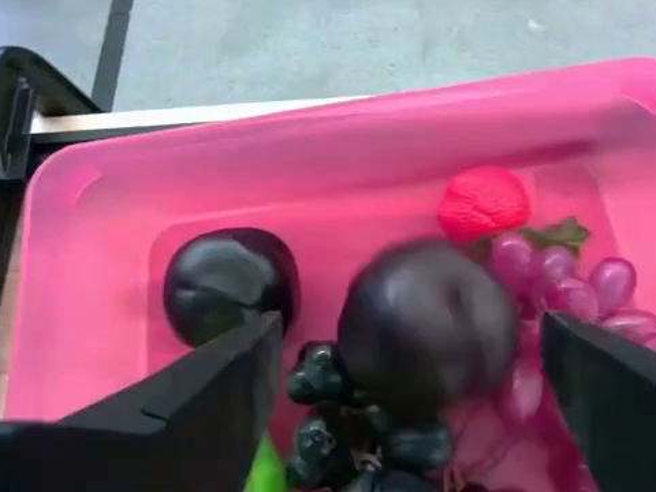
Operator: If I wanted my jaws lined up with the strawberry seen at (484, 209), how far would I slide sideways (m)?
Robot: Seen from the wrist camera, the strawberry seen at (484, 209) is offset from the fingertips by 0.04 meters right.
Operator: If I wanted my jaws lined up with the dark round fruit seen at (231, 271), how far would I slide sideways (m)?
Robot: Seen from the wrist camera, the dark round fruit seen at (231, 271) is offset from the fingertips by 0.06 meters left.
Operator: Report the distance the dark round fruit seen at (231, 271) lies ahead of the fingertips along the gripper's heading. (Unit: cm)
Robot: The dark round fruit seen at (231, 271) lies ahead of the gripper tips, along the gripper axis, by 6 centimeters.
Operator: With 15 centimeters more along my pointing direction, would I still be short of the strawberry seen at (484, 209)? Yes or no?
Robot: No.
